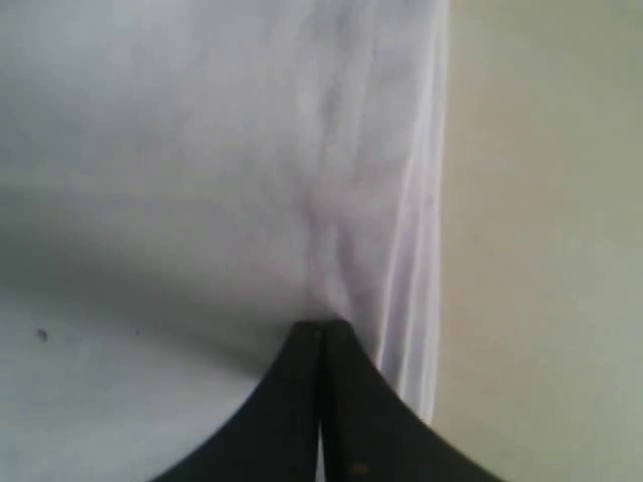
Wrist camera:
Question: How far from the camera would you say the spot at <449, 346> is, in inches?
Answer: 5.0 inches

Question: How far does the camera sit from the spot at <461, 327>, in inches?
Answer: 5.0 inches

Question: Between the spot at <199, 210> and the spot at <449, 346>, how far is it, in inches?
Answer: 2.8 inches

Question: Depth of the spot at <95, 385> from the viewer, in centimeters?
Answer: 13.0 centimeters

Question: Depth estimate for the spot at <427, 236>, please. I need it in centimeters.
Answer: 12.0 centimeters

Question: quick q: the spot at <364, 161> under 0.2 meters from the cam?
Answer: yes

